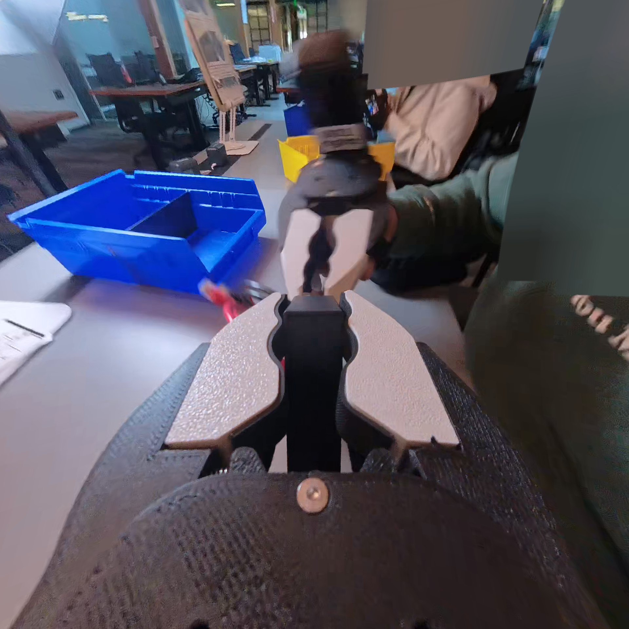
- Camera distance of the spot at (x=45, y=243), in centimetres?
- approximately 39.1 cm
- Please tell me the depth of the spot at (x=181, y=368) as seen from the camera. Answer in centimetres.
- approximately 8.2 cm
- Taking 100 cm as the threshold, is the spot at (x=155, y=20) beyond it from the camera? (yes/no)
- yes
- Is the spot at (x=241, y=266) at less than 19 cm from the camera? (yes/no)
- no
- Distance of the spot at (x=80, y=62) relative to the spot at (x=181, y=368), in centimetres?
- approximately 659.3 cm
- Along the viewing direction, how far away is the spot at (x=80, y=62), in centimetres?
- approximately 405.1 cm
